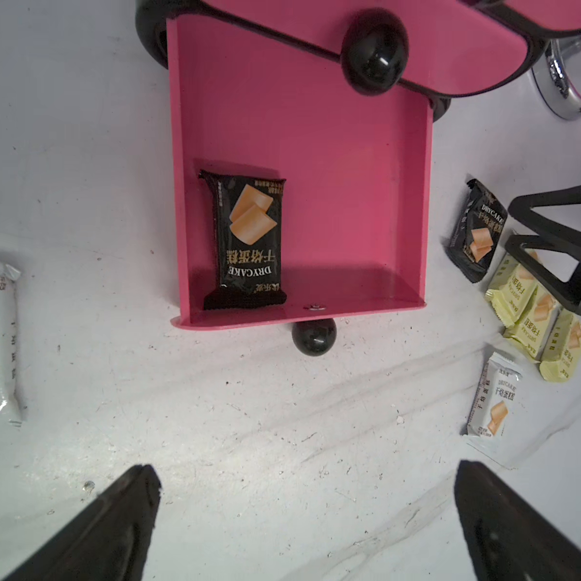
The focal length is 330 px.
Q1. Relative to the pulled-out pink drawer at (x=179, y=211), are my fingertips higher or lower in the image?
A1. lower

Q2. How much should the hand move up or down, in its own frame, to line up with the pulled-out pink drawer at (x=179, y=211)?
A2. up: 0.048m

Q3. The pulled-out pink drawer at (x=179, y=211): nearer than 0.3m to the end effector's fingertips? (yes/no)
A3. yes

